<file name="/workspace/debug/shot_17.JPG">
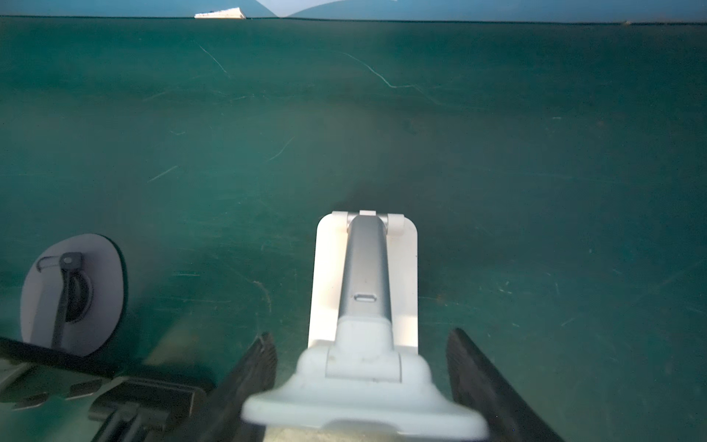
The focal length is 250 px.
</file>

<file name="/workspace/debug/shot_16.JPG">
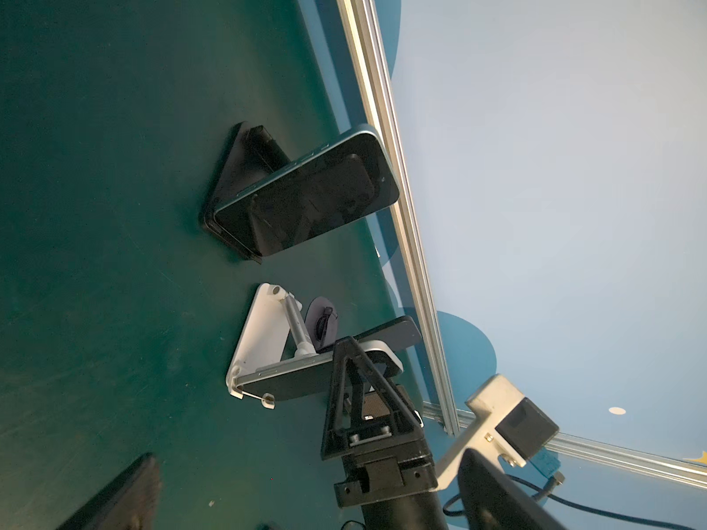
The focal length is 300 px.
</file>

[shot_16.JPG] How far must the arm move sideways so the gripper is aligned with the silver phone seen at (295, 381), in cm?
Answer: left by 1.0
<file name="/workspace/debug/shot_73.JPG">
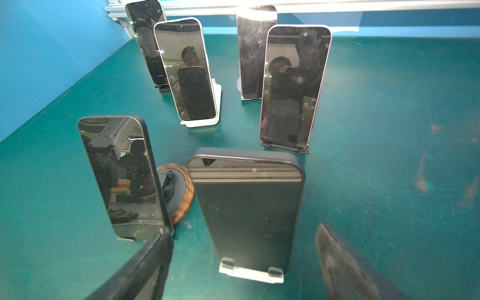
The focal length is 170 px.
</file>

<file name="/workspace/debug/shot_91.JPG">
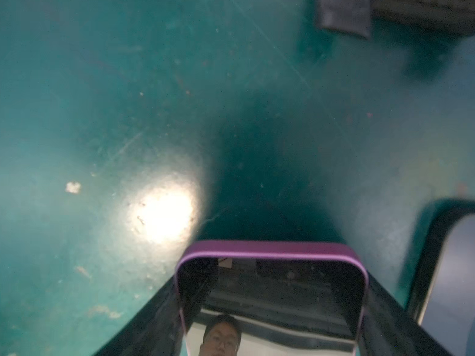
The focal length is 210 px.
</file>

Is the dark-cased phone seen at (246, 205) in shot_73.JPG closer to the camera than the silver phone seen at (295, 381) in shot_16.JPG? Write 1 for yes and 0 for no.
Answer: 1
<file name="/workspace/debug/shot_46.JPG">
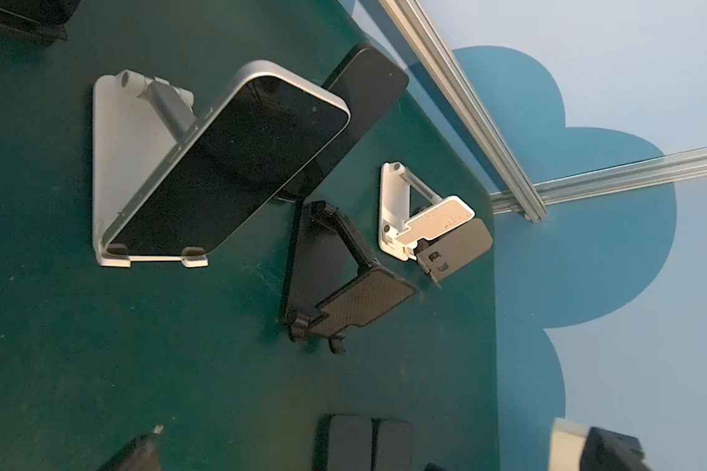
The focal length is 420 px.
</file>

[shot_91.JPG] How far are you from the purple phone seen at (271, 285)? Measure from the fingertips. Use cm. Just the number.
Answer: 1.4
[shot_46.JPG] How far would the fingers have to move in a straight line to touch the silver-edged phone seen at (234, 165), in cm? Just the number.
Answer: 15.8
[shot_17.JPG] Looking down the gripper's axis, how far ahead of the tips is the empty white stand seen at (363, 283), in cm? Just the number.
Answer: 2.2
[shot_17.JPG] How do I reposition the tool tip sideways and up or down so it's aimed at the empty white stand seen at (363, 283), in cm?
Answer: right by 0.5, up by 0.8
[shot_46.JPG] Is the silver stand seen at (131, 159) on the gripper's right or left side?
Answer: left
